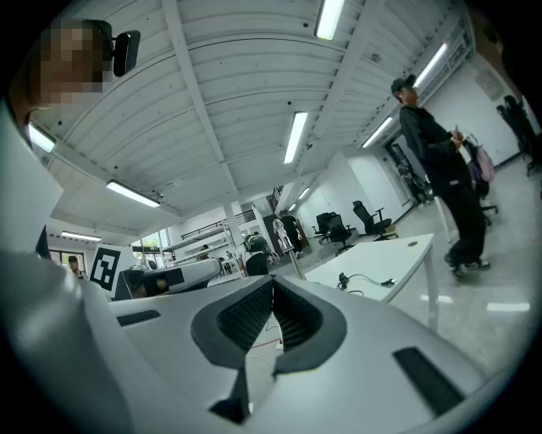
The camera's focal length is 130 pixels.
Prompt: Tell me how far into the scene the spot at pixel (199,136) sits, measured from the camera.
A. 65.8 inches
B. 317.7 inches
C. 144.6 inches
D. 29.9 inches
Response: A

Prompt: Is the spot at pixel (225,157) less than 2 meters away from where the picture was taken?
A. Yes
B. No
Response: B

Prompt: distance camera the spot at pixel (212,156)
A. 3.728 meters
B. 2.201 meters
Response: B

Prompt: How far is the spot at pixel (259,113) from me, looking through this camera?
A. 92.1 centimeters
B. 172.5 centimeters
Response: B

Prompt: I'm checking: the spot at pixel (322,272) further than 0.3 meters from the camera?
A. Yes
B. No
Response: A

